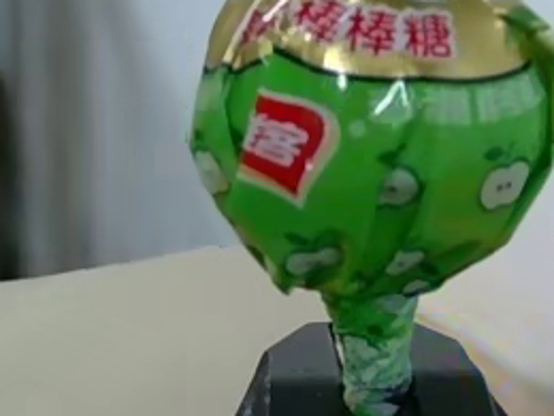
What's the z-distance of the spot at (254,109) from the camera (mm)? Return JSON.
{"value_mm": 67}
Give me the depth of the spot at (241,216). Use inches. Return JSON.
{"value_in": 2.7}
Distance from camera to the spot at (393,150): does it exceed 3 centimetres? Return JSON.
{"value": true}
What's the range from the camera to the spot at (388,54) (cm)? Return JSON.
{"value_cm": 6.4}
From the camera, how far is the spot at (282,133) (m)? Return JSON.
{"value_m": 0.066}
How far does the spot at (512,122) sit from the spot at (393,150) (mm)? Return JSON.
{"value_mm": 10}
